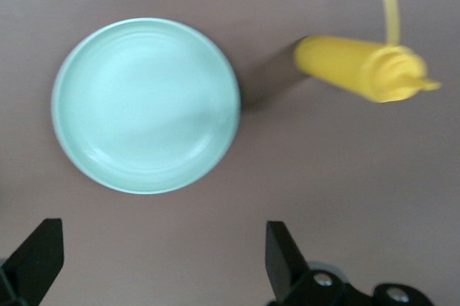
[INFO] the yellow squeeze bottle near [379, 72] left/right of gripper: right
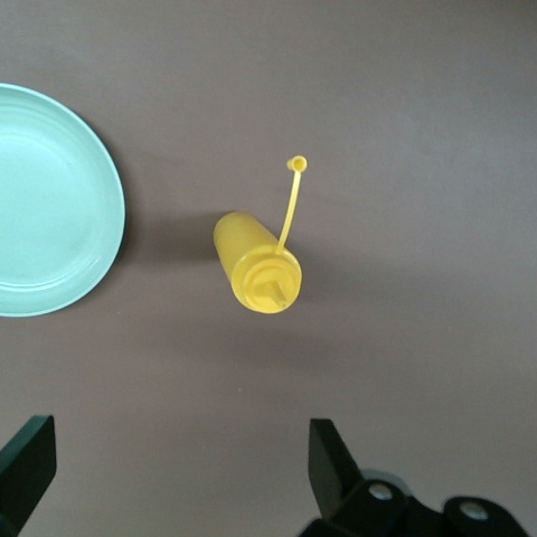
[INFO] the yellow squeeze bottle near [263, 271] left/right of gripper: right
